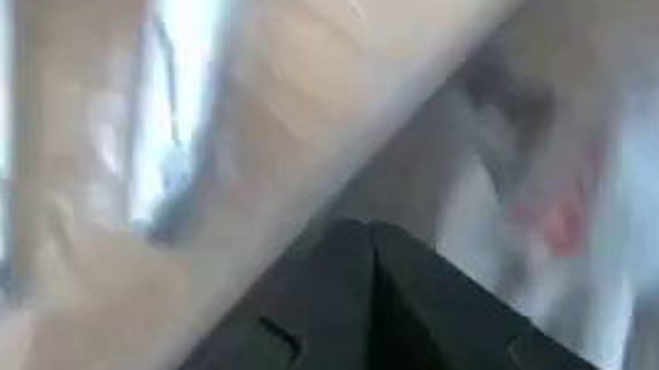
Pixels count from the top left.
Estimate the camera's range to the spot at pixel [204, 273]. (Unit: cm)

It's roughly 17.6 cm from the lens.

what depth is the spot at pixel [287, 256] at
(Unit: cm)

Close to 17.8 cm.

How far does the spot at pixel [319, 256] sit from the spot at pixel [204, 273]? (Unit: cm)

Best guess: 8.7 cm.

